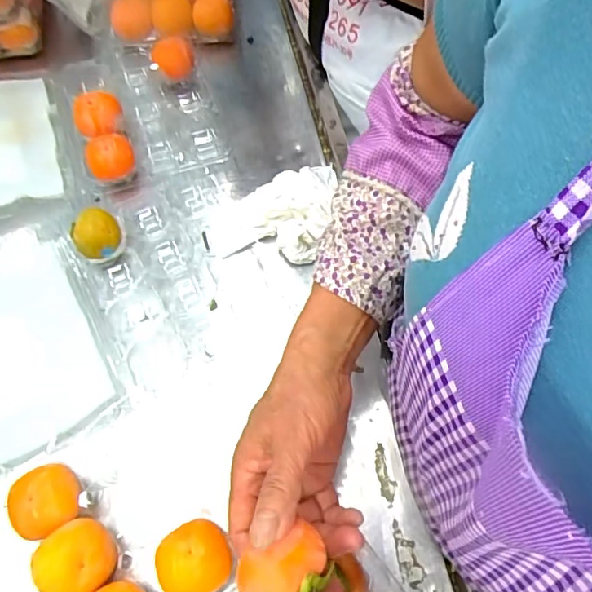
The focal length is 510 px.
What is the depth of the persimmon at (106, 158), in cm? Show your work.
Endpoints: (84, 157), (135, 157)
Real size: about 5.7 cm
Size in pixels = 135 - 84 = 51 px
Depth = focal length * real size / size in pixels = 510 * 5.7 / 51 = 57.0 cm
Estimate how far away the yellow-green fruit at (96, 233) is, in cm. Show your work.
Endpoints: (95, 206), (95, 260)
Real size: about 5.5 cm
Size in pixels = 260 - 206 = 54 px
Depth = focal length * real size / size in pixels = 510 * 5.5 / 54 = 51.9 cm
